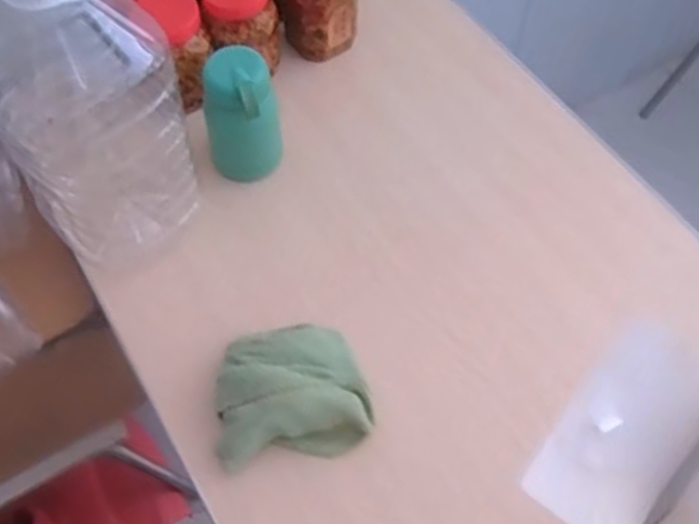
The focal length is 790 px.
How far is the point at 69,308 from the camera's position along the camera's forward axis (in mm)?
848

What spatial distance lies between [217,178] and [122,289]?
157 millimetres

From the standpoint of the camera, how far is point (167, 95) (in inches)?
25.57

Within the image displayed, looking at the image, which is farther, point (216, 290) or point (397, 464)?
point (216, 290)

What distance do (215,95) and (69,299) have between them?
0.286 metres

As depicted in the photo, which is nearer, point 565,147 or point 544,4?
point 565,147

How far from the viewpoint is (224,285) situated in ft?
2.496

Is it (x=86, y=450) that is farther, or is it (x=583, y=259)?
(x=86, y=450)

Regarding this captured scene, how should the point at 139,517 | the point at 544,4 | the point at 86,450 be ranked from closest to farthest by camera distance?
1. the point at 86,450
2. the point at 139,517
3. the point at 544,4

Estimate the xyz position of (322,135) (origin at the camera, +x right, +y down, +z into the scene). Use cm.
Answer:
(-3.0, -14.4, 89.0)

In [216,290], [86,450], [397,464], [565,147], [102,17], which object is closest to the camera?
[102,17]

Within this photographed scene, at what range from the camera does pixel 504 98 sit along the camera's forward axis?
0.891 meters

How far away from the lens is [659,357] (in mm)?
325

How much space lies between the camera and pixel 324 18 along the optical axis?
0.865 metres

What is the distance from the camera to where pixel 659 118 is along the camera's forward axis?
1.844m

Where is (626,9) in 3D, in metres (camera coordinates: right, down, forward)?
(0.564, -0.516, 1.619)

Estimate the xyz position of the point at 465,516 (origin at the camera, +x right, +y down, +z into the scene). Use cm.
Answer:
(9.4, 20.7, 65.1)

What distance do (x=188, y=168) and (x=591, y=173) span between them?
421 millimetres

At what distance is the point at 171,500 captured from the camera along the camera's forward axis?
1266 millimetres

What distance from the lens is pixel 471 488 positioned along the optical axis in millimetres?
667

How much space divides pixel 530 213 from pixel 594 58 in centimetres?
104.0

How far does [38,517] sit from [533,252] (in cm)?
85.6

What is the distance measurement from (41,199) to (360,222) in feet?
1.092
